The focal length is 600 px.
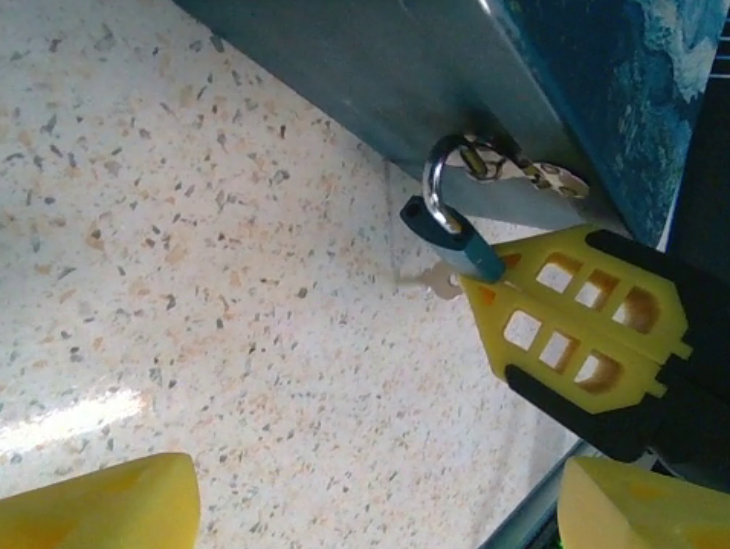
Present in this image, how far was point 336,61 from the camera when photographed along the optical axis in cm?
12.3

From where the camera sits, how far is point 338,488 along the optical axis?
0.218m

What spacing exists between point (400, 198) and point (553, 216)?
0.053 m

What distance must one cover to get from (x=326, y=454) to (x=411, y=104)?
127mm

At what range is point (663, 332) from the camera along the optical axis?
146mm

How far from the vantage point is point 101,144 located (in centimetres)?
11.9

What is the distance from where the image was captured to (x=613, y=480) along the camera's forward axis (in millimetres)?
79

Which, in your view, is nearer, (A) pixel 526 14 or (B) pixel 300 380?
(A) pixel 526 14

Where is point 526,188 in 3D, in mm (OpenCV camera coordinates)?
(44, -23, 161)

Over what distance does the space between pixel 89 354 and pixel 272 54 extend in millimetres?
77

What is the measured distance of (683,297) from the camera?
0.146m

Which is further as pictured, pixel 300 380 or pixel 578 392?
pixel 300 380

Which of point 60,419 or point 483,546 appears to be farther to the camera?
point 483,546

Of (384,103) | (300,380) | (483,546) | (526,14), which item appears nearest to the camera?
(526,14)

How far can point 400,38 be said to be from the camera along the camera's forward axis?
0.102 meters

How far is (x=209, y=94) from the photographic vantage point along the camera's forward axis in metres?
0.137

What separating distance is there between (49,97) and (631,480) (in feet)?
0.381

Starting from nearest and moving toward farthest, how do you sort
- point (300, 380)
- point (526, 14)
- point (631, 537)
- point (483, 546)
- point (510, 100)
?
point (631, 537) < point (526, 14) < point (510, 100) < point (300, 380) < point (483, 546)

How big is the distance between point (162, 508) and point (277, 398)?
9.9cm

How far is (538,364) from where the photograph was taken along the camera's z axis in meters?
0.159

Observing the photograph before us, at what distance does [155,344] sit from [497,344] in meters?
0.090

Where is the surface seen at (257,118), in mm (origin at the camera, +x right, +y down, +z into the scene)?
(-27, -39, 149)

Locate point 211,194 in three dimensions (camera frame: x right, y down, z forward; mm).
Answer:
(-37, -19, 144)
